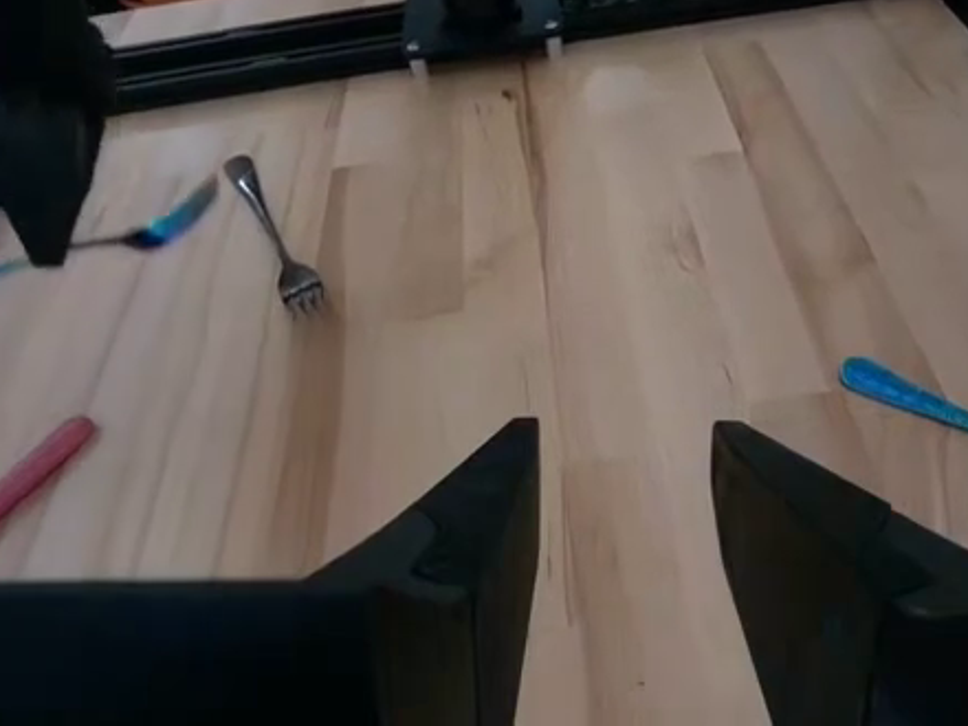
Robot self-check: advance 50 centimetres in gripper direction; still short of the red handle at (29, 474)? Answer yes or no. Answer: no
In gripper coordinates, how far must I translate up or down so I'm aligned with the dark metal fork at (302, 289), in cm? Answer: 6.2 centimetres down
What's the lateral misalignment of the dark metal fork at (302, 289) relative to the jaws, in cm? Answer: 17.4 centimetres to the left
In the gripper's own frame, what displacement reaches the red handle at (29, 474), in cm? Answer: 28.8 centimetres to the left / 13.1 centimetres down / 21.3 centimetres forward
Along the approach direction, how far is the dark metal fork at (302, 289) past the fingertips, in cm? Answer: 30.6 centimetres
